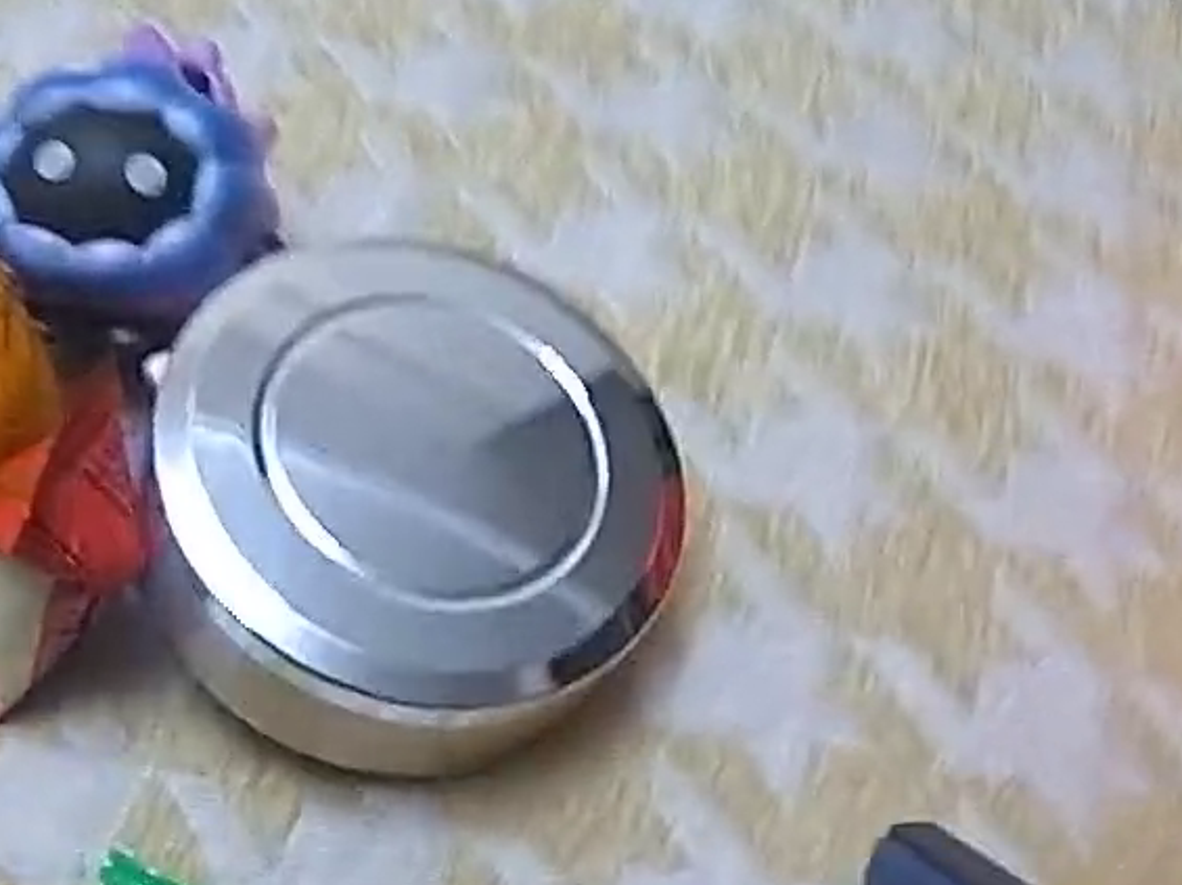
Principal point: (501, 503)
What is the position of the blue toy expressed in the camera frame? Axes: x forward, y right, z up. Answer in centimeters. (23.2, -4.8, 4.6)
